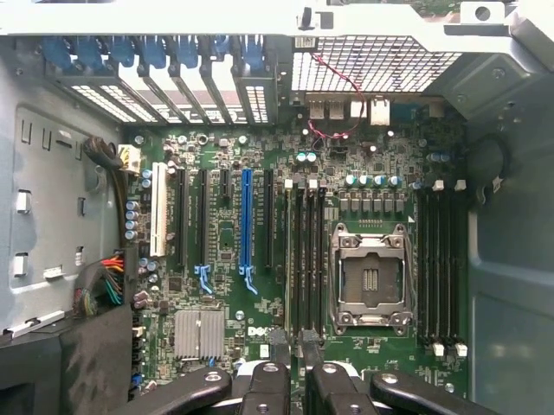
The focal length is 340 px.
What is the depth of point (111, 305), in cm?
29.6
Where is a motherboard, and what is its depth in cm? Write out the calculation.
Location: (266, 231)
Opposite edges: (139, 254), (466, 250)
Size in pixels = √((466 − 139)² + (254 − 250)²) = 327 px
Real size ≈ 30.7 cm
Distance from the camera = focal length × real size / size in pixels = 340 × 30.7 / 327 = 31.9 cm
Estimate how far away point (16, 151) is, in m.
0.201
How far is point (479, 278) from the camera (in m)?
0.300
